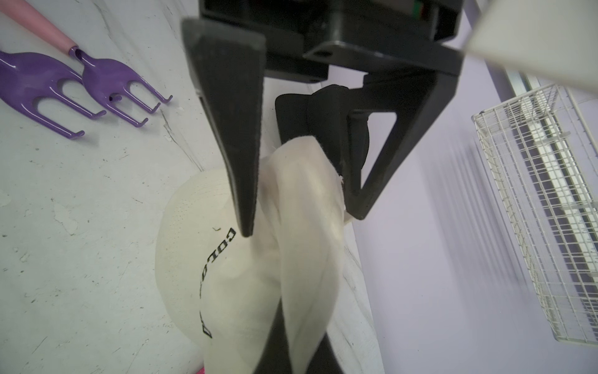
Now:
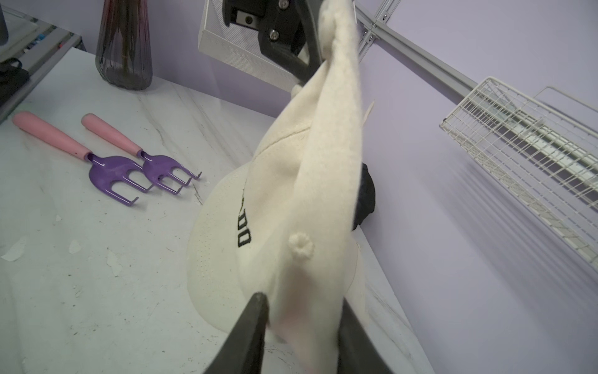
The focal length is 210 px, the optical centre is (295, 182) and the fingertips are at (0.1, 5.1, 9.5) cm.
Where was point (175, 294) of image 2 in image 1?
[149, 251]
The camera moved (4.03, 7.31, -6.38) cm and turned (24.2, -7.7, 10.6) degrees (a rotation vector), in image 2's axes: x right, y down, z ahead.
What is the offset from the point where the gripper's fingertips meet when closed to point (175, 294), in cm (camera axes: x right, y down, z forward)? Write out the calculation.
Same point in image 1: (149, 251)
Lens distortion: small
Without the rotation = (149, 251) rotated by (-24.2, 7.7, -10.6) degrees = (178, 393)
Disparity in y = 393 - 294 = 99 px
Pixels from centre = 393 - 182 = 211 px
Depth = (focal length * move down - pixels from centre * move ahead) / disparity = (210 * 7.31 - 211 * (-6.38)) / 99 = (1535.1 - (-1346.18)) / 99 = 2881.28 / 99 = 29.1 cm
Right of the camera ≈ -16.6 cm
Down from the camera ≈ 14.6 cm
From the fingertips = (right, down, depth) - fingertips = (-16.6, 14.6, 29.1) - (0.1, 5.1, 9.5) = (-16.7, 9.5, 19.6) cm
Between the fingers? no
